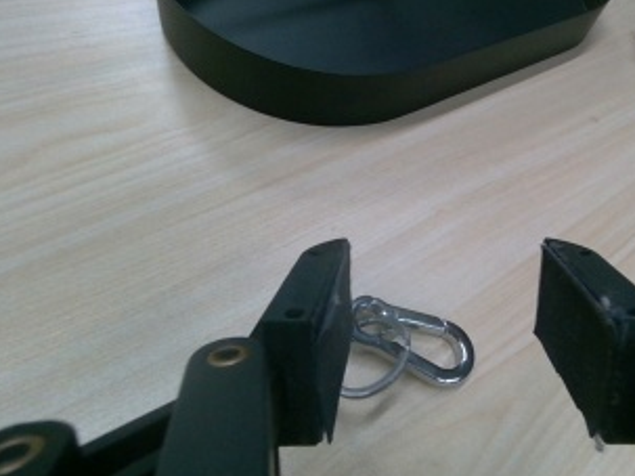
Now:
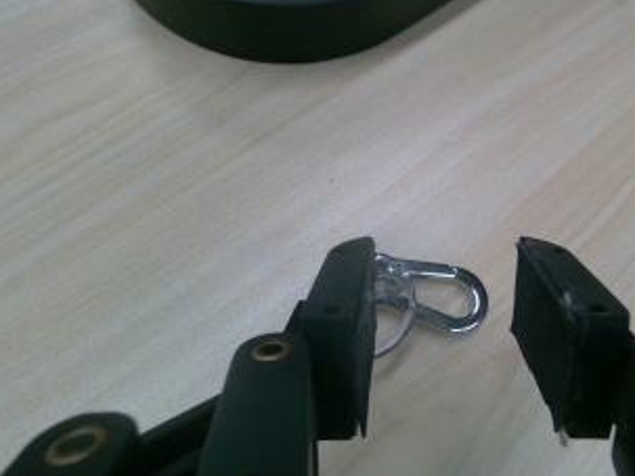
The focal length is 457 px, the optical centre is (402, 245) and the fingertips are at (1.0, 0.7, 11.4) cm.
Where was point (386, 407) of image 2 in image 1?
[365, 455]
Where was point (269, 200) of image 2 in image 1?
[272, 238]
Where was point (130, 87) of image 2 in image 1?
[155, 121]
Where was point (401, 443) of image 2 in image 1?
out of view
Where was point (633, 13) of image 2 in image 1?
[605, 129]
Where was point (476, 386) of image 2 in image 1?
[459, 442]
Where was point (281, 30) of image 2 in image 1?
[306, 92]
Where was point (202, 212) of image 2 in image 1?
[205, 240]
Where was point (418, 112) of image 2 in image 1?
[418, 180]
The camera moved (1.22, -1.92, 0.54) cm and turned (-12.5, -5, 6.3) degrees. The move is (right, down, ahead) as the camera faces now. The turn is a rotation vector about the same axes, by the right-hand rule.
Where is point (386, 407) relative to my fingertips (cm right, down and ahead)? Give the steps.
Match in image 1: (365, 455)
Lens distortion: small
Without the rotation = (365, 455) rotated by (12.5, 5, -6.3) degrees = (423, 344)
Shift in y = 344 - 407 = -63 px
Pixels from centre = 344 - 245 = 99 px
Depth = (focal length * move down - pixels from centre * move ahead) / shift = (457 * (-1.92) - 99 * 0.54) / (-63) = (-877.44 - 53.46) / (-63) = -930.9 / (-63) = 14.8 cm
Right of the camera = (x - centre x) * depth / focal length = (386 - 402) * 14.8 / 457 = -0.5 cm
Down from the camera = (y - centre y) * depth / focal length = (407 - 245) * 14.8 / 457 = 5.2 cm
From the fingertips = (right, down, depth) - fingertips = (-0.5, 5.2, 14.8) - (1.0, 0.7, 11.4) = (-1.5, 4.5, 3.4) cm
Would the fingertips close on that exact spot? no
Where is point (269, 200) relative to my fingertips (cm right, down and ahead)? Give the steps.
Match in image 1: (272, 238)
Lens distortion: small
Without the rotation = (272, 238) rotated by (12.5, 5, -6.3) degrees = (306, 150)
Shift in y = 150 - 200 = -50 px
Pixels from centre = 150 - 245 = -95 px
Depth = (focal length * move down - pixels from centre * move ahead) / shift = (457 * (-1.92) - (-95) * 0.54) / (-50) = (-877.44 - (-51.3)) / (-50) = -826.14 / (-50) = 16.5 cm
Right of the camera = (x - centre x) * depth / focal length = (269 - 402) * 16.5 / 457 = -4.8 cm
Down from the camera = (y - centre y) * depth / focal length = (200 - 245) * 16.5 / 457 = -1.6 cm
From the fingertips = (right, down, depth) - fingertips = (-4.8, -1.6, 16.5) - (1.0, 0.7, 11.4) = (-5.8, -2.3, 5.1) cm
Would the fingertips close on that exact spot? no
